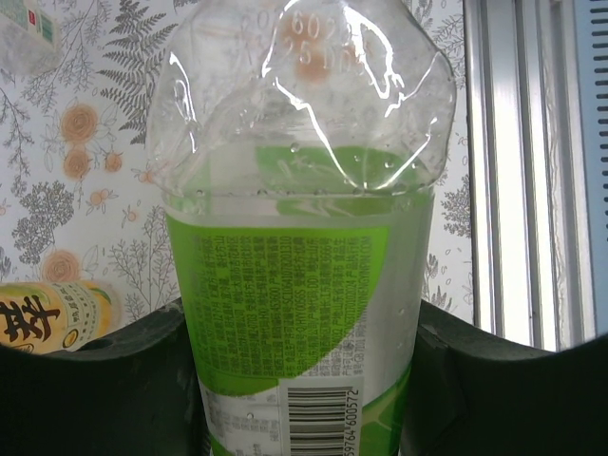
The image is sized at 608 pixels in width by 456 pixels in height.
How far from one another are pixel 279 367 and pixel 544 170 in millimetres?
328

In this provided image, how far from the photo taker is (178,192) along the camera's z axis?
0.212ft

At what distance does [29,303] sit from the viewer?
24.8 centimetres

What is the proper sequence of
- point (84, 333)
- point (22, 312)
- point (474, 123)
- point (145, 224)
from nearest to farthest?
point (22, 312) < point (84, 333) < point (474, 123) < point (145, 224)

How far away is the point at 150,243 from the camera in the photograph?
13.68 inches

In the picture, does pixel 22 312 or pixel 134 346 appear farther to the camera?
pixel 22 312

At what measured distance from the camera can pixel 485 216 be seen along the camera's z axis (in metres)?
0.314

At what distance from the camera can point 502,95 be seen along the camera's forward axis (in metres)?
0.322

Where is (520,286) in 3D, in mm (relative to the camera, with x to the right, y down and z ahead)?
(182, 48, 305)

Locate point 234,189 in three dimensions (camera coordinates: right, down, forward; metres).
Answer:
(-0.011, -0.006, 0.060)

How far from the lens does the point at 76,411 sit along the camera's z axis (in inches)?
1.93

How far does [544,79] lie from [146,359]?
380 mm

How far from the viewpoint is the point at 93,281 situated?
1.111 feet

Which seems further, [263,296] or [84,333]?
[84,333]

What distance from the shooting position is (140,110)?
1.191 feet

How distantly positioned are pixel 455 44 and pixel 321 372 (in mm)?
351

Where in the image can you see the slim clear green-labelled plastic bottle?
[304,285]

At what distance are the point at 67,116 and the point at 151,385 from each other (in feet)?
1.290
